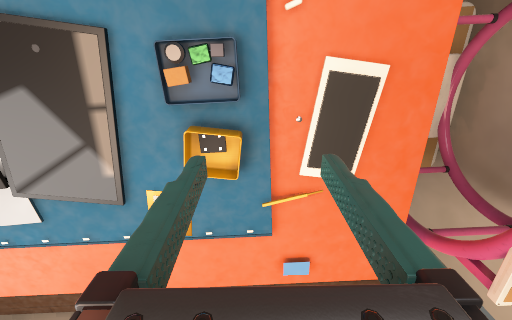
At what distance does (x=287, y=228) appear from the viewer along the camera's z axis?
0.77 meters

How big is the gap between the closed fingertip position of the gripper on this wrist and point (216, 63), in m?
0.45

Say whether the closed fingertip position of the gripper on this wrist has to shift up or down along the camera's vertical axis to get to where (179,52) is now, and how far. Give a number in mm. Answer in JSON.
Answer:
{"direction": "up", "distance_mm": 238}

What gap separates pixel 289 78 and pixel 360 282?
1.97 meters

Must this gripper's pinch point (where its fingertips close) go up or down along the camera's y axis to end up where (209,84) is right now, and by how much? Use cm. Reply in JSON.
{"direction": "up", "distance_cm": 18.6}

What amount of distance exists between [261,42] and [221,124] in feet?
0.71

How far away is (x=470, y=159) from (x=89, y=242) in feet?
5.37

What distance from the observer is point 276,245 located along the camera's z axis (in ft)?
2.63

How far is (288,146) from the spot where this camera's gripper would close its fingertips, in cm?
50.0

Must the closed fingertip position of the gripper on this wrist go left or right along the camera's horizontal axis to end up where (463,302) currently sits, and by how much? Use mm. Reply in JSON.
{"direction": "right", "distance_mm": 51}

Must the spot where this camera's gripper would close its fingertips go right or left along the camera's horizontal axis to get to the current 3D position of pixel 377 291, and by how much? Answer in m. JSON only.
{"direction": "right", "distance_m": 0.024}

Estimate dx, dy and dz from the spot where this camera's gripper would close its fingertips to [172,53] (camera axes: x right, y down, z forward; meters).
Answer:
(-0.188, -0.236, 0.347)

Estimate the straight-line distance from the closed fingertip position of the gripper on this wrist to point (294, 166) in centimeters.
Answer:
52.7

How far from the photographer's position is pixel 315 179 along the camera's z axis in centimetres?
70.2

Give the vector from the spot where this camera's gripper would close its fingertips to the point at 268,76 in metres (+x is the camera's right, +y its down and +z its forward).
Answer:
(0.025, -0.210, 0.416)

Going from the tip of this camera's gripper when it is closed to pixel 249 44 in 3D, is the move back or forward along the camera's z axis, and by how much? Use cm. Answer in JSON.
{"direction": "forward", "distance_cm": 37.1}

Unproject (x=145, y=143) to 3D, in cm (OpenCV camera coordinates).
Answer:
(-29.5, -4.4, 63.0)

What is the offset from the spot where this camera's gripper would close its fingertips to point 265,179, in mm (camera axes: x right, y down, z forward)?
(22, 52, 511)

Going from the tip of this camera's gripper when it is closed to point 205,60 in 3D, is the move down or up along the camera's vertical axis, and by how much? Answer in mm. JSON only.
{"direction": "up", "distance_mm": 231}

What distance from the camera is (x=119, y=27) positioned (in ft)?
1.71
